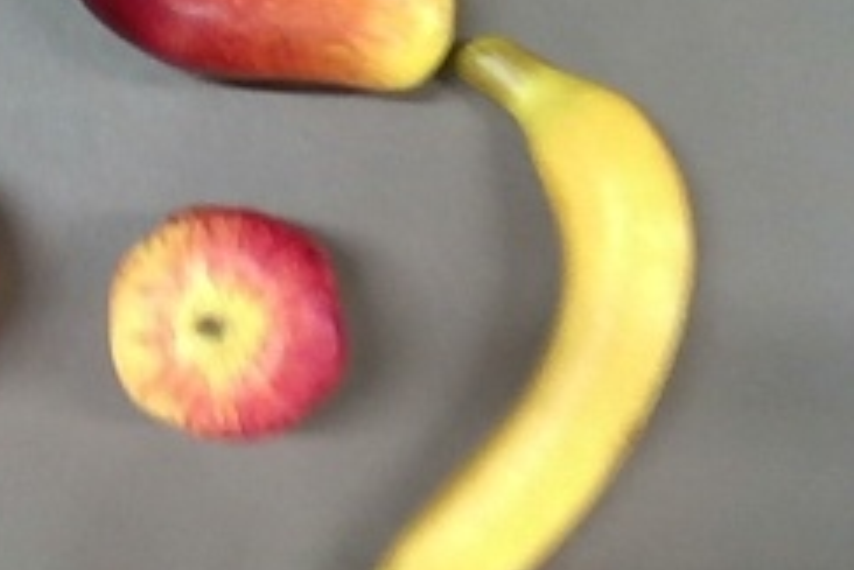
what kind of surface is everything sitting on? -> it's all on a plain, smooth-looking gray surface.
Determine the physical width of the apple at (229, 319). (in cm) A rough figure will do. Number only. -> 7
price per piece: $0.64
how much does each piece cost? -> each piece costs $0.64.
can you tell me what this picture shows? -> a close-up of a yellow banana, a red and yellow apple, and part of a red and yellow fruit that looks like a mango, with a sliver of something dark at the left edge.
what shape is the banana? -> it's long and curved.
